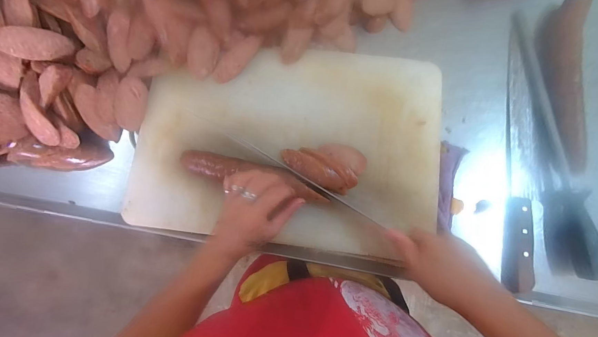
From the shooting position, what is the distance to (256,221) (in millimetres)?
322

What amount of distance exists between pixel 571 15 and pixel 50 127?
0.813 metres

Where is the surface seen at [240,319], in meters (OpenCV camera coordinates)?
(-0.049, 0.129, 0.233)

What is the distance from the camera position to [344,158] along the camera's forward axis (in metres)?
0.381

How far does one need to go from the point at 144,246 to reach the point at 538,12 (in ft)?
4.749

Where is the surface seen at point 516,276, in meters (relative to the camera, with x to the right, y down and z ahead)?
(0.311, 0.154, 0.392)

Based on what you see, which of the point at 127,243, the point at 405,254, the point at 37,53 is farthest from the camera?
the point at 127,243

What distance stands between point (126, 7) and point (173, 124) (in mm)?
186

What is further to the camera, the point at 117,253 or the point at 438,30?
the point at 117,253

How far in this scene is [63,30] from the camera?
39.6 cm

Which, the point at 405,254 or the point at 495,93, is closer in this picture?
the point at 405,254

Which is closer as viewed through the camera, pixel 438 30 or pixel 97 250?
pixel 438 30

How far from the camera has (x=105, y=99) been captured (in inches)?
16.07

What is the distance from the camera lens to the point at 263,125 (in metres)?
0.408

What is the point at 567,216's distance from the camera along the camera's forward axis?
39.3 centimetres

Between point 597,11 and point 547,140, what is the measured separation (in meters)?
0.356

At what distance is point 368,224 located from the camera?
1.234ft

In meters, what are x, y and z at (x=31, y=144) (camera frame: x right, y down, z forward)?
(-0.398, -0.036, 0.408)

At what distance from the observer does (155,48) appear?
1.416ft

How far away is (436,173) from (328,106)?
185 mm

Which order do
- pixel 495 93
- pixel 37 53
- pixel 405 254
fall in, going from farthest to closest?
pixel 495 93, pixel 37 53, pixel 405 254

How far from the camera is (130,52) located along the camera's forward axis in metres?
0.426

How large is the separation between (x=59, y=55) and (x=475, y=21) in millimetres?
646
